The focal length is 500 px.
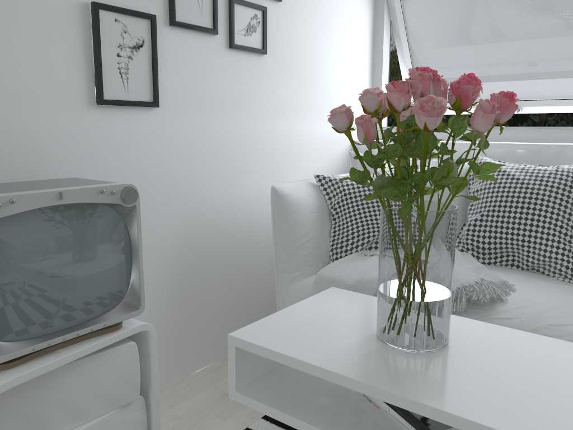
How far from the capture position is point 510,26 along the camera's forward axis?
2.58 meters

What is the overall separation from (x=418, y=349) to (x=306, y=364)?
24cm

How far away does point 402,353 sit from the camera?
1062 mm

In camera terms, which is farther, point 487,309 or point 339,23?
point 339,23

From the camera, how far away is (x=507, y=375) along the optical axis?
3.17ft

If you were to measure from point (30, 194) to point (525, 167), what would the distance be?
178 centimetres

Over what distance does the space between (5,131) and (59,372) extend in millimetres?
673

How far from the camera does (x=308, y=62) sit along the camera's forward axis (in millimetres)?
2408

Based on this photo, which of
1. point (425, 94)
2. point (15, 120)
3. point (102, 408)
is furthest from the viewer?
point (15, 120)

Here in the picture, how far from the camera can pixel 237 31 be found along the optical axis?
2001 millimetres

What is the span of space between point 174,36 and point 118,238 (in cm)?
87

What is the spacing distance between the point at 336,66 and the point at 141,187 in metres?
1.35

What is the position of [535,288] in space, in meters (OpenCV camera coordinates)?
(0.83, 0.24, 1.65)

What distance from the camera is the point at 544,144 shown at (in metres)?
2.22

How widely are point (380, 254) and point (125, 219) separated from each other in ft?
2.11

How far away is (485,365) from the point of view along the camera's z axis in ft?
3.30

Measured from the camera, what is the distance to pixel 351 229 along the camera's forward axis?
2035mm

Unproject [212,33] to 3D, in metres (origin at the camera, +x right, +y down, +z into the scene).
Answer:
(-0.28, -0.69, 1.90)

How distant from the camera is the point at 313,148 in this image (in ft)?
8.26

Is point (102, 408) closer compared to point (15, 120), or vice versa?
point (102, 408)

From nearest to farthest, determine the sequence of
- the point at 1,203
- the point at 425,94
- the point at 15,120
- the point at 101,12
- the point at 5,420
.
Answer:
the point at 425,94
the point at 1,203
the point at 5,420
the point at 15,120
the point at 101,12

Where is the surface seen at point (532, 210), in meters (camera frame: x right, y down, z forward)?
(0.92, -0.02, 1.86)

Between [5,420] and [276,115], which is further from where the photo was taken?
[276,115]
